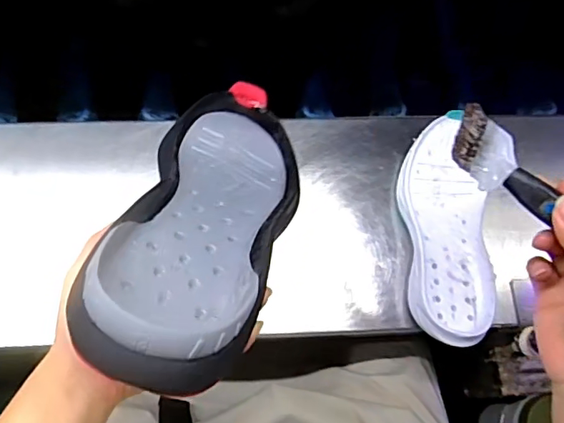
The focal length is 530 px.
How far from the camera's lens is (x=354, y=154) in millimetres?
583

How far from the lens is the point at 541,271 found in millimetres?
339

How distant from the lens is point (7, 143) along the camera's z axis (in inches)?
21.08

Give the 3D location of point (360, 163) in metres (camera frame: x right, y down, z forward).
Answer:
(0.085, -0.052, 0.580)

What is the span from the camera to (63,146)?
544 millimetres

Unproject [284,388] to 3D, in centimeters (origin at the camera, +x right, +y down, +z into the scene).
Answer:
(0.3, 19.0, 56.9)

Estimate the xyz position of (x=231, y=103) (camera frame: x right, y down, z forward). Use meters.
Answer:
(-0.050, -0.107, 0.519)

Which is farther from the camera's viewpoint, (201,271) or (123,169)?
(123,169)

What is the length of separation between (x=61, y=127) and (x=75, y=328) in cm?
33.4

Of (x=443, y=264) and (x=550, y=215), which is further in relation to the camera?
(x=443, y=264)

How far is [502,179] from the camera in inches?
13.45

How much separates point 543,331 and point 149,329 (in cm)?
23.9

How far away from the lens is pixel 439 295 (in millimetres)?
520

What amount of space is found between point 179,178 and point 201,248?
8.3cm

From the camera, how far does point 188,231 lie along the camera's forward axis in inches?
14.35

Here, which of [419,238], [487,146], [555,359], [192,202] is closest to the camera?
[555,359]

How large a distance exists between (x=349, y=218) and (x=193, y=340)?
0.322 meters

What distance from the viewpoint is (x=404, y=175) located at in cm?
55.9

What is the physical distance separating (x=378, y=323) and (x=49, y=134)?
391 millimetres

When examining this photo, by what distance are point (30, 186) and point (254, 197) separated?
0.853ft

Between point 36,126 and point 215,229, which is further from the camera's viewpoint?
point 36,126

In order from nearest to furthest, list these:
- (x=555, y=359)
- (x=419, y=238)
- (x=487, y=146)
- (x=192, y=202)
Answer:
(x=555, y=359)
(x=487, y=146)
(x=192, y=202)
(x=419, y=238)

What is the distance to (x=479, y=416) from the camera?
2.150 ft
